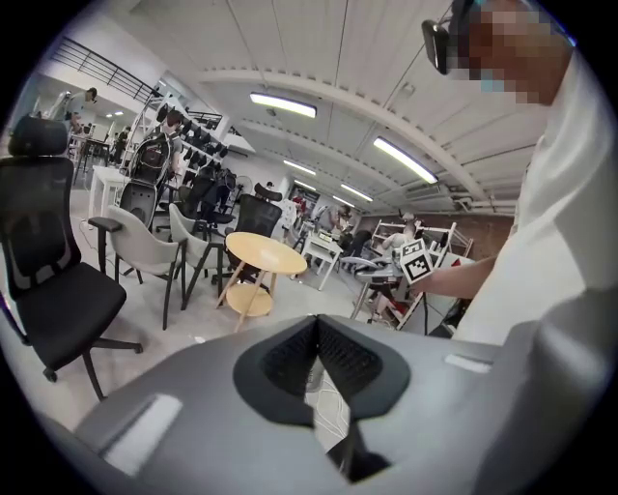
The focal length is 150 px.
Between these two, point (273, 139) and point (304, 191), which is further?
point (304, 191)

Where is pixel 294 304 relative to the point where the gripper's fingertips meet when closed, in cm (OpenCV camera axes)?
(-22.6, 67.3, 161.5)

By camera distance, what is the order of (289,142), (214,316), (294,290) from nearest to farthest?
(214,316) → (294,290) → (289,142)

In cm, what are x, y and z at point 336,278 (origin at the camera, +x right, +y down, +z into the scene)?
(55.0, 77.5, 329.1)

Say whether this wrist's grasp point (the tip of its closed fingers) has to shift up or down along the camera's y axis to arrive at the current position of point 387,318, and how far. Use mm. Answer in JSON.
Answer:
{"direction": "down", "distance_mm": 1276}

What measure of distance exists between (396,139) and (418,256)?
2.69 metres

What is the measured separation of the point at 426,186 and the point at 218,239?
431.7cm

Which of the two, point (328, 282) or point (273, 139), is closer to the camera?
point (328, 282)

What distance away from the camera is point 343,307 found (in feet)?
7.02

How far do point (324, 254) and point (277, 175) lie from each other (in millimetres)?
3683

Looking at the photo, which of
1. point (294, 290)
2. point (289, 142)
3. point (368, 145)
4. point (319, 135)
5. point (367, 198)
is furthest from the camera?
point (367, 198)

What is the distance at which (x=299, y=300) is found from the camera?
1.86m

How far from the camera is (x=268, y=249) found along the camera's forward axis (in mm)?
1016

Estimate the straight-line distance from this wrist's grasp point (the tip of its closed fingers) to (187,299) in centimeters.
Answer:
129.8

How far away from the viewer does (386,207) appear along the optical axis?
4.49 m

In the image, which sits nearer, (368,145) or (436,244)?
(436,244)

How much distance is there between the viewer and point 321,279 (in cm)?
284.8

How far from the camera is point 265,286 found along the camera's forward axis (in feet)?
5.36

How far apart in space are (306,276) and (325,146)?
313.4 centimetres

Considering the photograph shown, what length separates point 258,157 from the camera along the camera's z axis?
14.799ft

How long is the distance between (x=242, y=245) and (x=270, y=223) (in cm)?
87.4

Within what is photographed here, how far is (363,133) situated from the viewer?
7.234ft

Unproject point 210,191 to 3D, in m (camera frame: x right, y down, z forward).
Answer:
(-1.634, -0.852, 1.975)

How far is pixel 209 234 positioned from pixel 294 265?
7.170 feet

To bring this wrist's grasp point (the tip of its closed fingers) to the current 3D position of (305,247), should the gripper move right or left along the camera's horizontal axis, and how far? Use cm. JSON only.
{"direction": "left", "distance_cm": 11.5}

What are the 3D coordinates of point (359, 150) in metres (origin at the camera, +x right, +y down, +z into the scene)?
(1.032, -2.088, 2.803)

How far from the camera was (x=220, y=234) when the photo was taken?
8.190 feet
